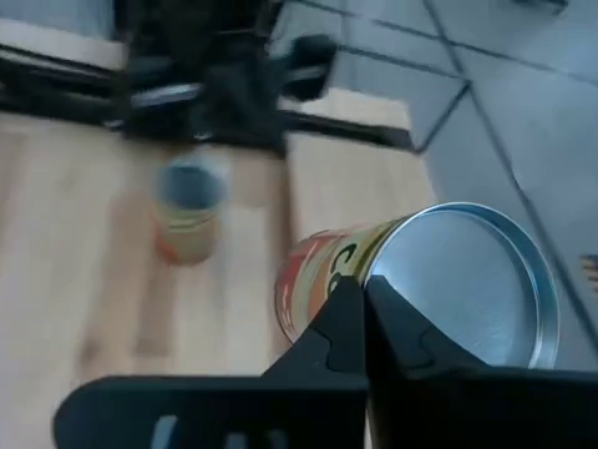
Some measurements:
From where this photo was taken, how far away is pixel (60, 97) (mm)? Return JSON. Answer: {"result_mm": 477}
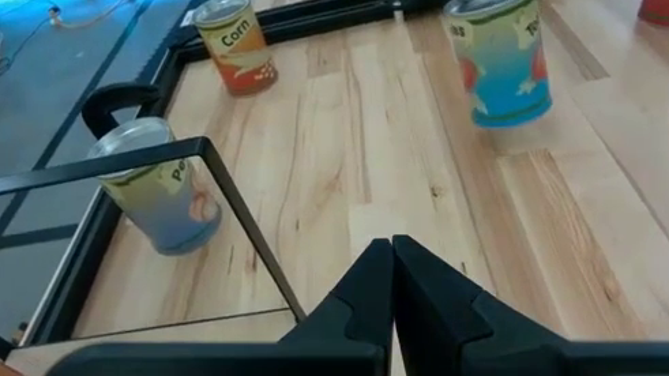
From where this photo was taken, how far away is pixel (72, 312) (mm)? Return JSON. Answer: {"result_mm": 360}
